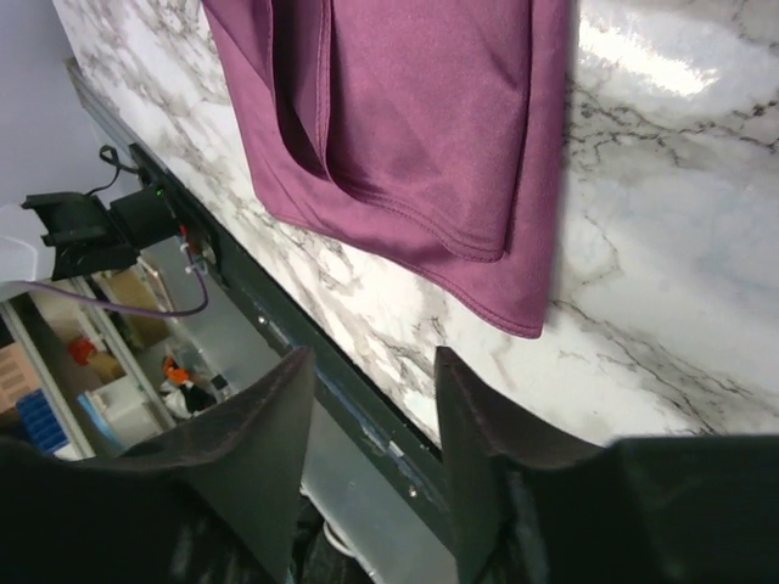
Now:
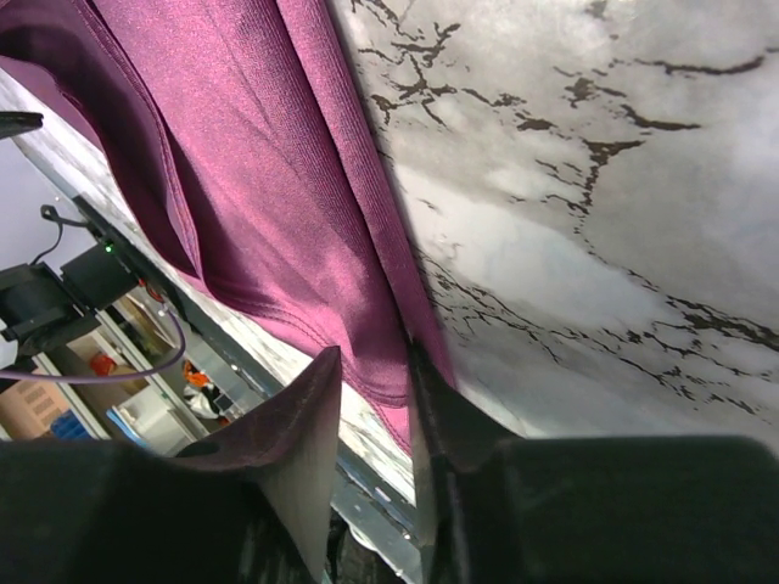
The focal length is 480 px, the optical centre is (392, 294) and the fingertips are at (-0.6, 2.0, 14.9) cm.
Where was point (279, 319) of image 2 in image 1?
[380, 206]
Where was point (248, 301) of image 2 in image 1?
[359, 189]
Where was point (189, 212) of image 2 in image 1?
[329, 87]
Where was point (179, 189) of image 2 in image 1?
[327, 61]
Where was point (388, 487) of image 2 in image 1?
[412, 432]
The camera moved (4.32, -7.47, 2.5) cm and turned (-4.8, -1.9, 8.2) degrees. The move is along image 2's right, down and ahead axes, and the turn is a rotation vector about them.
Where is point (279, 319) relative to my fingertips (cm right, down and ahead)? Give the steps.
Same point in image 1: (380, 206)
Lens distortion: small
Without the rotation = (380, 206) rotated by (4.8, 1.9, -8.2) degrees = (380, 165)
Shift in y = 165 - 319 = -154 px
Pixels from centre = 165 - 294 = -129 px
Depth = (focal length × move down - pixels from centre × move ahead) / shift = (480 × (-7.47) - (-129) × 2.5) / (-154) = (-3585.6 - (-322.5)) / (-154) = -3263.1 / (-154) = 21.2 cm
Right of the camera = (x - centre x) × depth / focal length = (279 - 392) × 21.2 / 480 = -5.0 cm
Down from the camera = (y - centre y) × depth / focal length = (319 - 294) × 21.2 / 480 = 1.1 cm
From the fingertips = (right, down, depth) - fingertips = (-5.0, 1.1, 21.2) - (-0.6, 2.0, 14.9) = (-4.4, -0.9, 6.3) cm
Would closing now pinch that exact spot? no
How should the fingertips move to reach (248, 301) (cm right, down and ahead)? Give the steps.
Same point in image 1: (359, 189)
Lens distortion: small
Without the rotation = (359, 189) rotated by (4.8, 1.9, -8.2) degrees = (357, 151)
Shift in y = 151 - 301 = -150 px
Pixels from centre = 151 - 294 = -143 px
Depth = (focal length × move down - pixels from centre × move ahead) / shift = (480 × (-7.47) - (-143) × 2.5) / (-150) = (-3585.6 - (-357.5)) / (-150) = -3228.1 / (-150) = 21.5 cm
Right of the camera = (x - centre x) × depth / focal length = (248 - 392) × 21.5 / 480 = -6.5 cm
Down from the camera = (y - centre y) × depth / focal length = (301 - 294) × 21.5 / 480 = 0.3 cm
From the fingertips = (right, down, depth) - fingertips = (-6.5, 0.3, 21.5) - (-0.6, 2.0, 14.9) = (-5.9, -1.7, 6.6) cm
Would closing now pinch that exact spot? no
